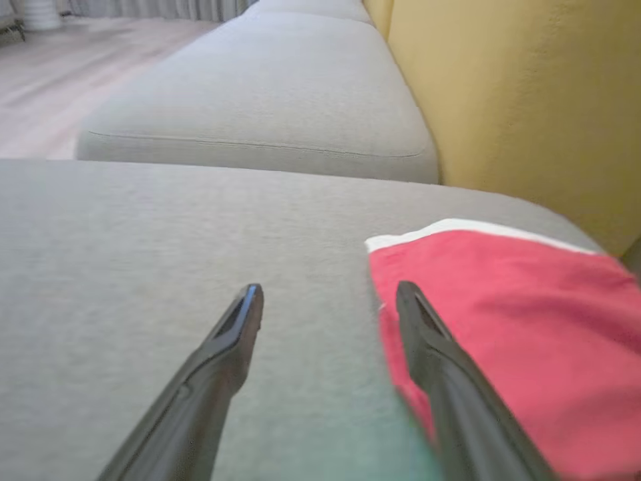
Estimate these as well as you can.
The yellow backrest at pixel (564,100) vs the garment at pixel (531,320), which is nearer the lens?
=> garment
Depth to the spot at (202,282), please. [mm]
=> 201
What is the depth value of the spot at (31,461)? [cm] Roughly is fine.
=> 12
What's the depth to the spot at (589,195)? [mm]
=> 441
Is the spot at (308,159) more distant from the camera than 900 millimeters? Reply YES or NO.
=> NO
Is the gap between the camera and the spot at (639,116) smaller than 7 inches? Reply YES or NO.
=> NO
